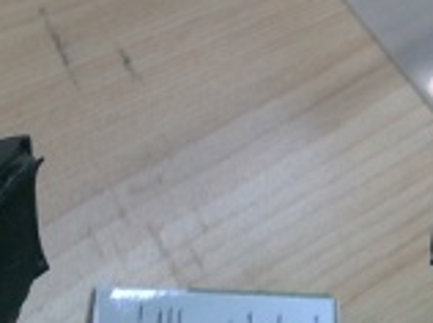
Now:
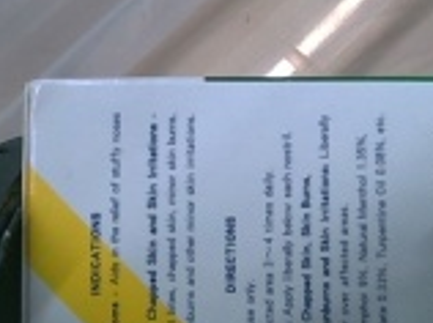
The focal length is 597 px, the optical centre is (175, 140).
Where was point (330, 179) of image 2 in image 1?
moved
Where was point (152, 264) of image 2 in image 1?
moved
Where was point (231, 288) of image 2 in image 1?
moved
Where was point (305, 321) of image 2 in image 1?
moved
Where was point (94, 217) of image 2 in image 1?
moved
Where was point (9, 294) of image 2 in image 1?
on the gripper
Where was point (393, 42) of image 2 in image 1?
out of view
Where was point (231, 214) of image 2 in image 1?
moved
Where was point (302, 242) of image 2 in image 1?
moved
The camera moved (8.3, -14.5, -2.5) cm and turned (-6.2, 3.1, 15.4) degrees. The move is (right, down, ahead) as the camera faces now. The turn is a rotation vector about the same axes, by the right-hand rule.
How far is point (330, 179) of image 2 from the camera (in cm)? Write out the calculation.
Same point in image 1: it moved, so can't triangulate
Depth by eye ≈ 8.2 cm
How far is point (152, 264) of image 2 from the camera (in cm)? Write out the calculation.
Same point in image 1: it moved, so can't triangulate
Depth by eye ≈ 8.1 cm
